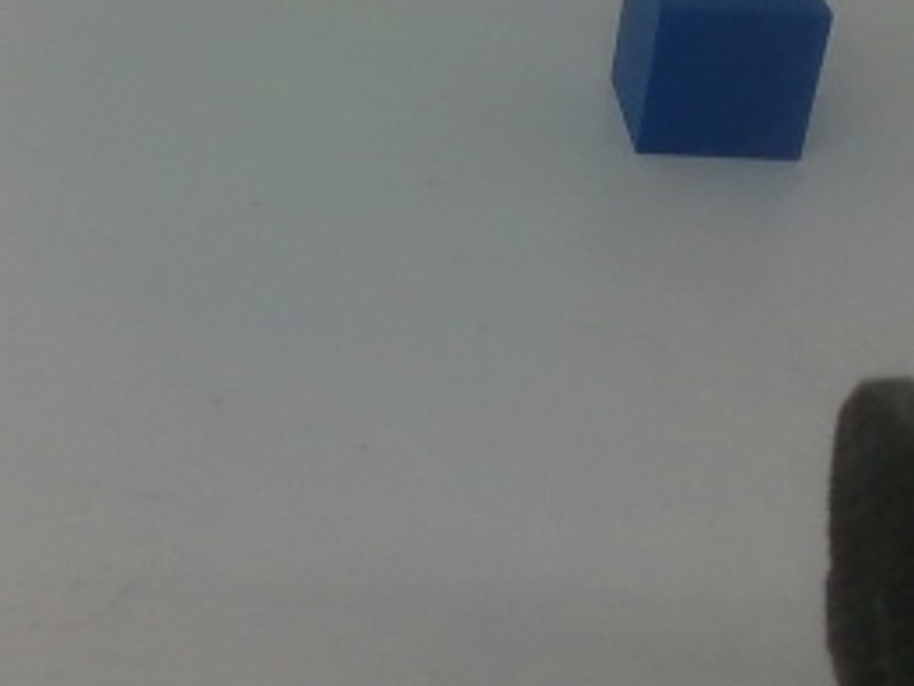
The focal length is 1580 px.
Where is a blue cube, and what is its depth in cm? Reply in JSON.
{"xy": [726, 19], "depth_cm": 46.1}
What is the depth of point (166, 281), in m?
0.427
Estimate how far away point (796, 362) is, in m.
0.403
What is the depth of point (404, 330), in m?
0.411
